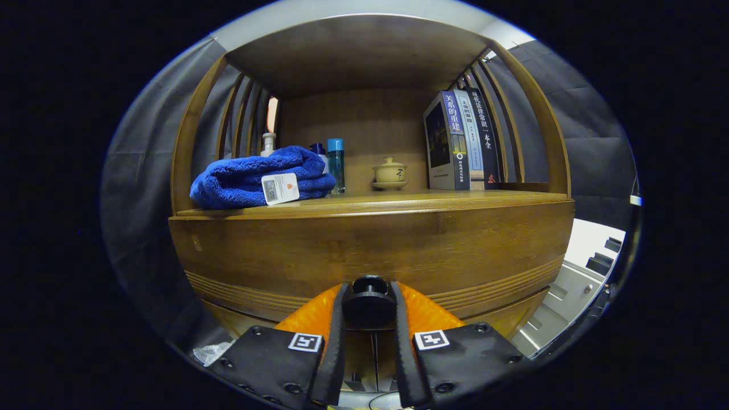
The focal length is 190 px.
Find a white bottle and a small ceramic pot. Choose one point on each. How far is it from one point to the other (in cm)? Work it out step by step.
White bottle: at (269, 137), depth: about 39.7 cm
Small ceramic pot: at (388, 171), depth: about 41.6 cm
Difference across the image: about 32.3 cm
Depth difference = 41.6 - 39.7 = 1.9 cm
Total distance = sqrt(difference across the image^2 + depth difference^2) = sqrt(32.3^2 + 1.9^2) = 32.4 cm
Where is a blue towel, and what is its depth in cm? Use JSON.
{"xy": [226, 188], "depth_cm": 14.3}
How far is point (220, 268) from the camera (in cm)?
15.7
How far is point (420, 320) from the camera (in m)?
0.084
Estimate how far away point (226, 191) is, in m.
0.142
